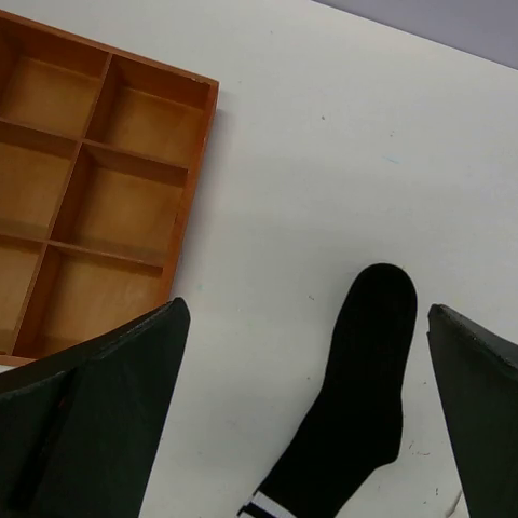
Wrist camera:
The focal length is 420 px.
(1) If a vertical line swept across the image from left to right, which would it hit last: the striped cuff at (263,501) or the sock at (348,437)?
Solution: the sock
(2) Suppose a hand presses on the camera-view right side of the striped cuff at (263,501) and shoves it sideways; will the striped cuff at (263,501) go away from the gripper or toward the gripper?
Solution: away from the gripper
